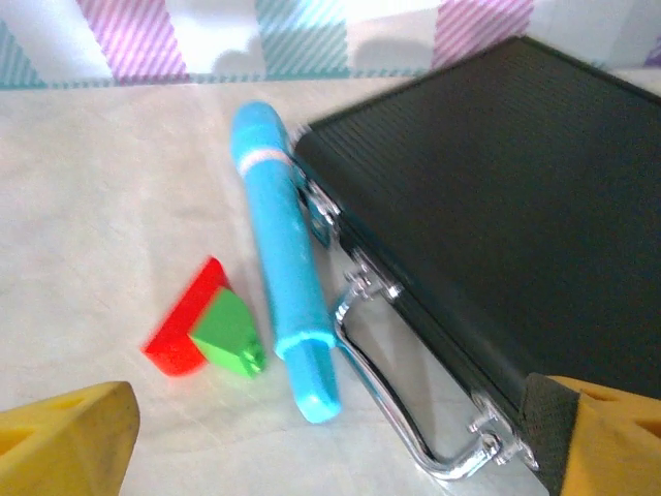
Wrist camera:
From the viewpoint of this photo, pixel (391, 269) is 20.3 cm away.
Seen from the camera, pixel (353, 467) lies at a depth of 19.1 cm.
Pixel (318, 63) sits 42.6 cm from the camera.
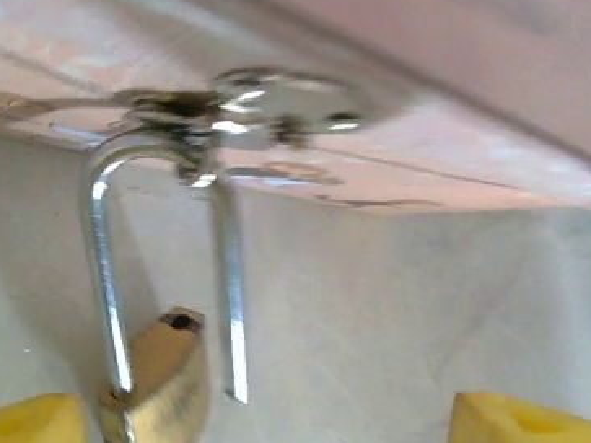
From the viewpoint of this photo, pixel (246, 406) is 16.7 cm away.
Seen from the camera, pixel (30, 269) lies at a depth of 12.8 cm.
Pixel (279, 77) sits 7.2 cm from the camera.
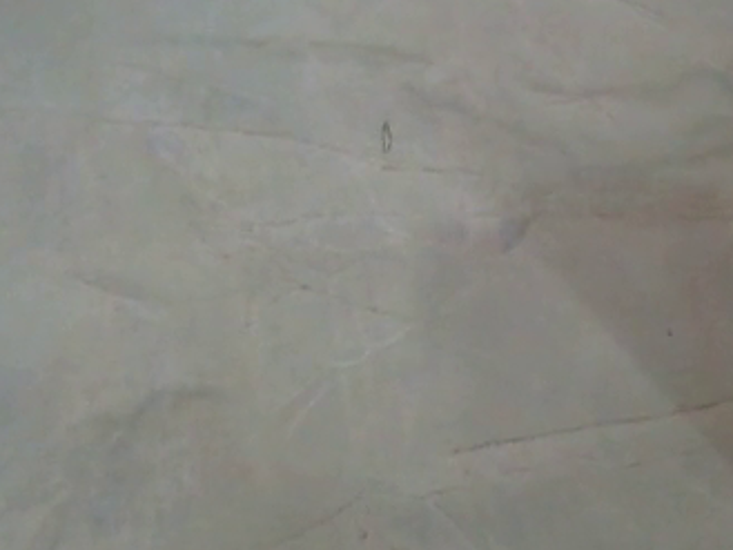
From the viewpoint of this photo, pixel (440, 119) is 21.7 cm away.
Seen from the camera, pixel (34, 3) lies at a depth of 25.9 cm.
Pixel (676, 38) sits 22.9 cm from the camera.
